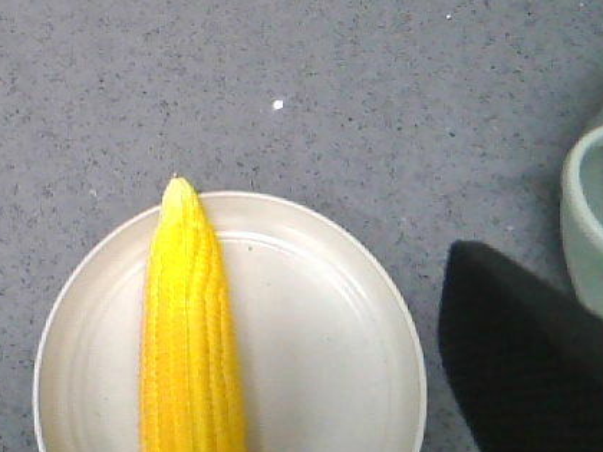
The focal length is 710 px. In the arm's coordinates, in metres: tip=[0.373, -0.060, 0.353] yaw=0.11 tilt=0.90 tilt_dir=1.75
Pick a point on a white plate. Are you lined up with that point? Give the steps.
White plate: pixel (329, 343)
Where the gripper would land if lowered straight down: (242, 448)
Gap right in the image ~ 0.047 m
Gap up in the image ~ 0.053 m
Image right, in the arm's axes = (cos(yaw), sin(yaw)) = (cos(0.11), sin(0.11)) = (0.994, 0.110)
Image up, in the arm's axes = (-sin(yaw), cos(yaw)) = (-0.110, 0.994)
Move = gap right * image right + gap up * image up = 0.047 * (0.994, 0.110) + 0.053 * (-0.110, 0.994) = (0.041, 0.058) m
New position = tip + move = (0.373, -0.060) + (0.041, 0.058) = (0.414, -0.002) m
Distance to move = sqrt(0.041**2 + 0.058**2) = 0.071 m
Lined up (within 0.02 m)? 0.071 >= 0.02, so no
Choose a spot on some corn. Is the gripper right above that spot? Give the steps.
Corn: pixel (191, 411)
Where the gripper would land if lowered straight down: (242, 448)
Gap right in the image ~ -0.023 m
Gap up in the image ~ 0.015 m
Image right, in the arm's axes = (cos(yaw), sin(yaw)) = (cos(0.11), sin(0.11)) = (0.994, 0.110)
Image up, in the arm's axes = (-sin(yaw), cos(yaw)) = (-0.110, 0.994)
Move = gap right * image right + gap up * image up = -0.023 * (0.994, 0.110) + 0.015 * (-0.110, 0.994) = (-0.025, 0.012) m
New position = tip + move = (0.373, -0.060) + (-0.025, 0.012) = (0.348, -0.048) m
Distance to move = sqrt((-0.025)**2 + 0.012**2) = 0.028 m
Lined up (within 0.02 m)? 0.028 >= 0.02, so no
